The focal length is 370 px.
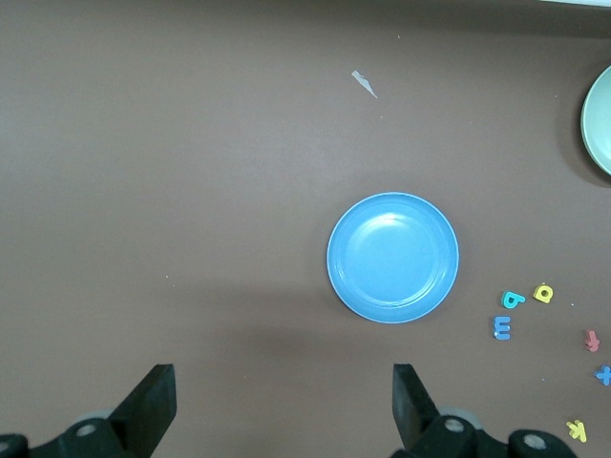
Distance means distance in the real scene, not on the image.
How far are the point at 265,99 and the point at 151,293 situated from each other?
0.35 meters

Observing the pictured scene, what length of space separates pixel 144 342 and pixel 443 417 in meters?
0.57

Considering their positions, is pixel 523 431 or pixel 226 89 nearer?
pixel 523 431

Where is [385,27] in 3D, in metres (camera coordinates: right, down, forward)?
(0.117, -0.313, 0.558)

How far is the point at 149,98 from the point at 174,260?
9.94 inches

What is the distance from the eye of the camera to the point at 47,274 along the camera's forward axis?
57.9 centimetres

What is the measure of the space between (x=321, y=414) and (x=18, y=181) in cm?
60.0

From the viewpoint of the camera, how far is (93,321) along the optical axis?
1.908ft

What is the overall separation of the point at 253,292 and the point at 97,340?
0.26 metres

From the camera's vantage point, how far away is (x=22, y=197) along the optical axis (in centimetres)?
57.3

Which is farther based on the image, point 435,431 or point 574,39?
point 574,39

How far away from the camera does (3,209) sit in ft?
1.88

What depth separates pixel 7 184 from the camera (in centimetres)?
57.2

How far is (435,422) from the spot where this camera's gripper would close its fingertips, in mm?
74

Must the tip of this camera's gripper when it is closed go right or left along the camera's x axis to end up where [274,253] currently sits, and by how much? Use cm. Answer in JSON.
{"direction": "left", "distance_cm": 4.2}

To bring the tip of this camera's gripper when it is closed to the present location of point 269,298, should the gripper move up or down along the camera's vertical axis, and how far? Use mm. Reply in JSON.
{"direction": "down", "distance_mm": 39}

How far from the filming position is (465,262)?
0.57 metres

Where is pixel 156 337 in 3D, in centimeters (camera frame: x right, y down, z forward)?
(-24.1, 16.5, 58.2)

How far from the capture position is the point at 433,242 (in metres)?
0.56

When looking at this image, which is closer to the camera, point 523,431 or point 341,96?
point 523,431

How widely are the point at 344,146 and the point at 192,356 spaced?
40.6 centimetres

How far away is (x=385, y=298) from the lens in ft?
1.86

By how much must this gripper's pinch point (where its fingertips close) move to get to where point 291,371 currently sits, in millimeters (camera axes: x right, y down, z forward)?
(-16, 157, 419)

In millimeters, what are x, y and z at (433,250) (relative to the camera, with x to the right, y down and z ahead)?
(190, 26, 561)

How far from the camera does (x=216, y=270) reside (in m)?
0.58
